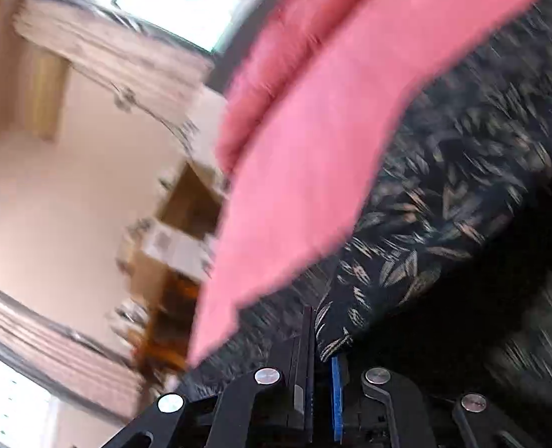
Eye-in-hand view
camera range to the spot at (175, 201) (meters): 2.23
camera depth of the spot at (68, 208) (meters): 2.08
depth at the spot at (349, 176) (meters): 0.33
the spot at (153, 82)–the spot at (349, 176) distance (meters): 2.06
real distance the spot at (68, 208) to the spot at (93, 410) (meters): 1.52
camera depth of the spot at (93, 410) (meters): 1.28
